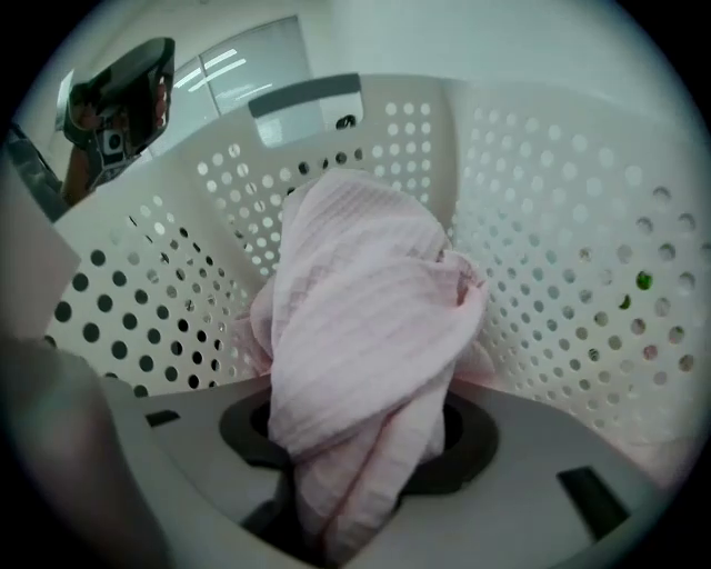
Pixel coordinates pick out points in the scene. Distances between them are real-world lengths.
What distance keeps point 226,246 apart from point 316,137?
0.122 m

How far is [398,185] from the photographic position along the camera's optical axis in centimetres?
14.1

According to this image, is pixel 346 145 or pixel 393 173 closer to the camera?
pixel 346 145

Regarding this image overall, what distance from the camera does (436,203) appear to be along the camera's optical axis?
15.6 cm

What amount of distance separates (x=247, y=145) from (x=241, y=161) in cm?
1.3

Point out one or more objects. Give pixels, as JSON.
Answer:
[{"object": "basket wall", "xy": [556, 221]}, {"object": "pink cloth", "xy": [366, 323]}]

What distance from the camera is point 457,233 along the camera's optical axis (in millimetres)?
155

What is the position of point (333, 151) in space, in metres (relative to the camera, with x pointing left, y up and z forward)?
(0.018, 0.102, 0.110)

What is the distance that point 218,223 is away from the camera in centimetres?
11.7

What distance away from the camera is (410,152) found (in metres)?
0.121

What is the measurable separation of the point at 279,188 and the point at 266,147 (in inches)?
1.38

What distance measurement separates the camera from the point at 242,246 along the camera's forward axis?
14.0 cm

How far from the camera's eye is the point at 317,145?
0.339 ft

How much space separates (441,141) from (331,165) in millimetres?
101

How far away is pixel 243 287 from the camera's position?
154 millimetres

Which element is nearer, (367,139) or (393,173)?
(367,139)

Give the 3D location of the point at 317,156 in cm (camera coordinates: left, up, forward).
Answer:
(3.1, 9.8, 10.9)

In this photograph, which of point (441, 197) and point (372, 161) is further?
point (441, 197)
